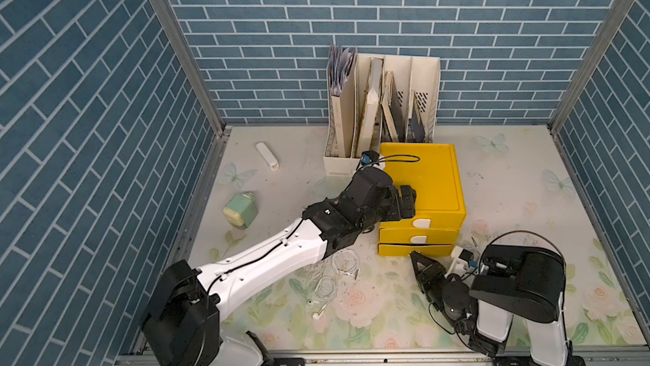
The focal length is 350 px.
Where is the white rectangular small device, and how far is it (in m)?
(273, 164), 1.095 m
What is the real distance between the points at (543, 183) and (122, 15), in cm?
120.2
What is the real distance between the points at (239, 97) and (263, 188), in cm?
33.0
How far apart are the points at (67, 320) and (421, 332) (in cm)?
70.0
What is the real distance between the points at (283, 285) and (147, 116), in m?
0.539
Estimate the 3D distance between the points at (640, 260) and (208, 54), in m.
1.300
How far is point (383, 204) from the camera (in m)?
0.701
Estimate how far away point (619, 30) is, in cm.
96.2
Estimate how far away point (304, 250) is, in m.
0.520
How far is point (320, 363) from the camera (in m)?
0.781
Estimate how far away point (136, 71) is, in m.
0.842
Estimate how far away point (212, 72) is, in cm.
110.9
